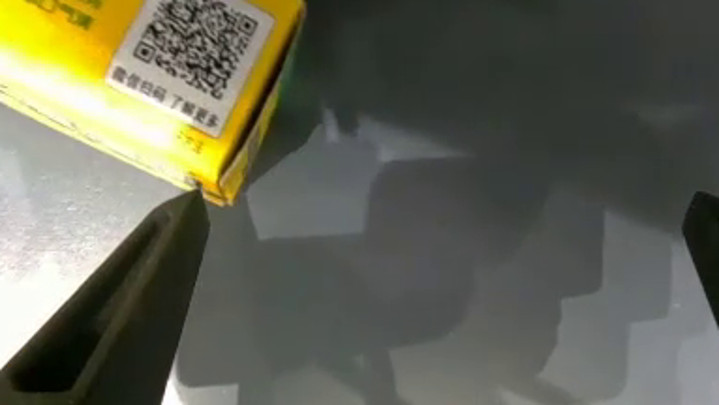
**Question:** What's the camera's distance to the spot at 404,21?
**Answer:** Around 15.7 centimetres.

**Question:** what's the gap in depth from the spot at 141,59 to the spot at 699,120
**Answer:** Around 7.0 centimetres.

**Question:** Work out how far the spot at 627,29 is from the camera's viewpoint.
**Answer:** Around 16.7 centimetres.

**Question:** Range to the spot at 415,210?
**Answer:** Around 15.7 centimetres.

**Question:** What distance separates the spot at 404,21 from the spot at 415,210?
**Answer:** Around 4.9 centimetres.

**Question:** What's the z-distance of the spot at 213,400 from the camera?
**Answer:** Around 14.8 centimetres.

**Question:** What's the straight distance from the spot at 213,400 over to the spot at 141,59?
**Answer:** Around 8.5 centimetres.

**Question:** Measure how far the spot at 699,120 and the spot at 627,29 are from each other.
**Answer:** Around 3.4 centimetres.

